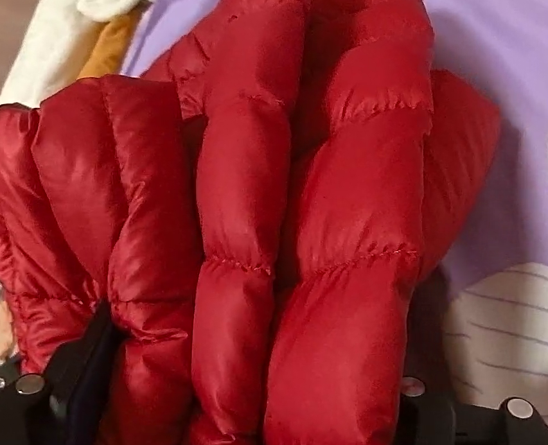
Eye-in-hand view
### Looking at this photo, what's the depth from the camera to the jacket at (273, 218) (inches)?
3 in, roughly.

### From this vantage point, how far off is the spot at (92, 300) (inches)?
Around 4 in.

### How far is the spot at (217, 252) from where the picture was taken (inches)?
The depth is 3 in.

